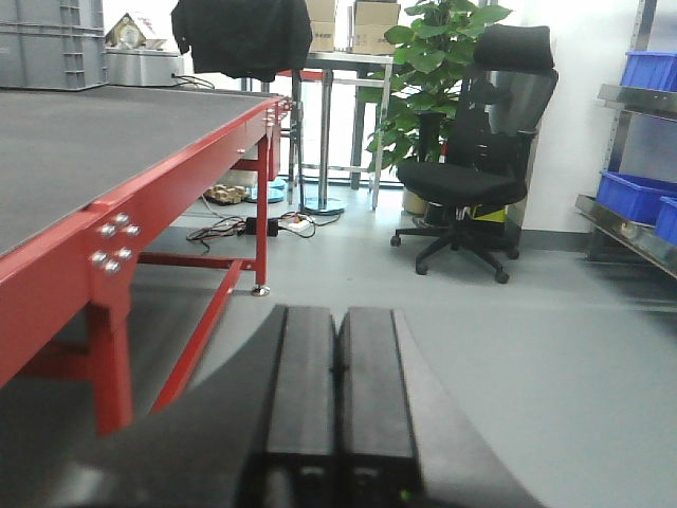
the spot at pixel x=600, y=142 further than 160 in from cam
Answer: no
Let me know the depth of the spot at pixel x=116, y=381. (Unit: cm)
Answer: The range from the camera to the spot at pixel x=116, y=381 is 70.5 cm.
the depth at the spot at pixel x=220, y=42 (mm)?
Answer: The spot at pixel x=220, y=42 has a depth from the camera of 2140 mm.
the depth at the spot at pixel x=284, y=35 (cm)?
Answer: The distance from the camera to the spot at pixel x=284, y=35 is 212.4 cm.
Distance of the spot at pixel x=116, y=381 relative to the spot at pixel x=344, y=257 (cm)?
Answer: The spot at pixel x=344, y=257 and the spot at pixel x=116, y=381 are 191.2 cm apart.
